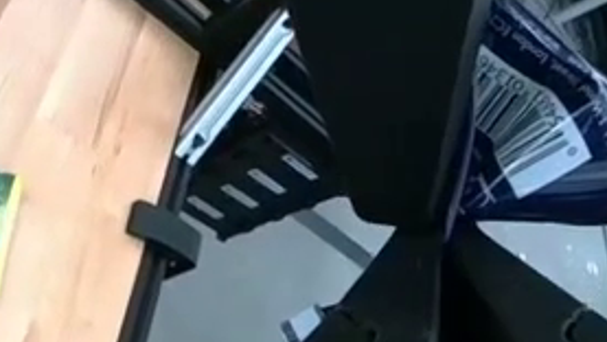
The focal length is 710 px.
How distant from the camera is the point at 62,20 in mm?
518

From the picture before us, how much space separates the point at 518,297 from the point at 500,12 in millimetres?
50

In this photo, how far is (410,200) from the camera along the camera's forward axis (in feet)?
0.33

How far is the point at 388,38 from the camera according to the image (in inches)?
3.69

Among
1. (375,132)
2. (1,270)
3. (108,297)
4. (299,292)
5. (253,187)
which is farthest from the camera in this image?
(299,292)

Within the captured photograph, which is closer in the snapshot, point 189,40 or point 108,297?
point 108,297

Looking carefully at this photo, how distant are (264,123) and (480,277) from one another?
591 mm

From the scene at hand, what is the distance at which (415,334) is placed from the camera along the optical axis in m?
0.07

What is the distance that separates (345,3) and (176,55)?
518 mm

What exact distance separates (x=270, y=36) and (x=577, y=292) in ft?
10.31

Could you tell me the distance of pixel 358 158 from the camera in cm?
10.1

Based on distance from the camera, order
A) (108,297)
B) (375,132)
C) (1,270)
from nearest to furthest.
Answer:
(375,132) < (1,270) < (108,297)

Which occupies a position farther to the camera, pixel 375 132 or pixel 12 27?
pixel 12 27

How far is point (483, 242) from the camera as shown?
0.310ft

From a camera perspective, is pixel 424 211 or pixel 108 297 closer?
pixel 424 211

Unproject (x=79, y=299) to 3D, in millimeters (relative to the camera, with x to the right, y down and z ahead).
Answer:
(-135, 78, 452)

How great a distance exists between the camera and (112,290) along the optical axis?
0.47m

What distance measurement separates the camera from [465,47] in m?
0.09

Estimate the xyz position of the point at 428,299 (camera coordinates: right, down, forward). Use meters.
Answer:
(0.014, 0.014, 0.078)

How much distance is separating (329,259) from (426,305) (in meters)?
1.98

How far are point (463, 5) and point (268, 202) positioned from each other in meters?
0.67

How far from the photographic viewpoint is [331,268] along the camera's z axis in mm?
2036

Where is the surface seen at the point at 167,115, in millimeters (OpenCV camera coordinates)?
(-104, -44, 565)
